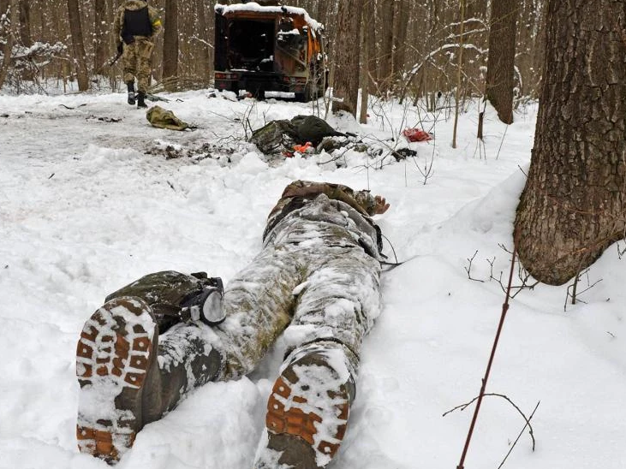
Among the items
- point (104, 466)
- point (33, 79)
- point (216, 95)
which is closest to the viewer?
point (104, 466)

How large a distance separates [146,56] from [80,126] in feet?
8.11

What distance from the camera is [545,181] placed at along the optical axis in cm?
252

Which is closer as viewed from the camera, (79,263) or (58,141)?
(79,263)

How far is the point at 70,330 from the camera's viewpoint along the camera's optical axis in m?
2.17

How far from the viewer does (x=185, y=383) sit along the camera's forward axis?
1601mm

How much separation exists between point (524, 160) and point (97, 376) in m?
5.15

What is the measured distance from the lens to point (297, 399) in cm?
141

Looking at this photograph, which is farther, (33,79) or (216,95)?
(33,79)

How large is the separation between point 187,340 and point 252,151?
4.21m

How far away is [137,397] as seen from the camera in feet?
4.73

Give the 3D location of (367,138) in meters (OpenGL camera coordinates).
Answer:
(0.65, 1.14, -6.06)

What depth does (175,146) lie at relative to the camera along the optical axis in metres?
5.46

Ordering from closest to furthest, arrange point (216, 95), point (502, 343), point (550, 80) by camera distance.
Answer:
1. point (502, 343)
2. point (550, 80)
3. point (216, 95)

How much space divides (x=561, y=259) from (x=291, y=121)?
4350mm

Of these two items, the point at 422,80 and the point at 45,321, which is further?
the point at 422,80

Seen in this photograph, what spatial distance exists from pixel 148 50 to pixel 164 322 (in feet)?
25.7

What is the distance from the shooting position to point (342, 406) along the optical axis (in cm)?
141

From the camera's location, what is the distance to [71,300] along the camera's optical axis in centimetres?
242

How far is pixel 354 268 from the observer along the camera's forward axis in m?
2.33

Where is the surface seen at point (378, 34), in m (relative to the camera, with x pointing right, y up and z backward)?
(2.22, 6.72, -17.24)

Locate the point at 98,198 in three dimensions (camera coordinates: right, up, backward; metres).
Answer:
(-1.56, 0.26, -3.76)

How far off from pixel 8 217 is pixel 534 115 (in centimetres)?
871
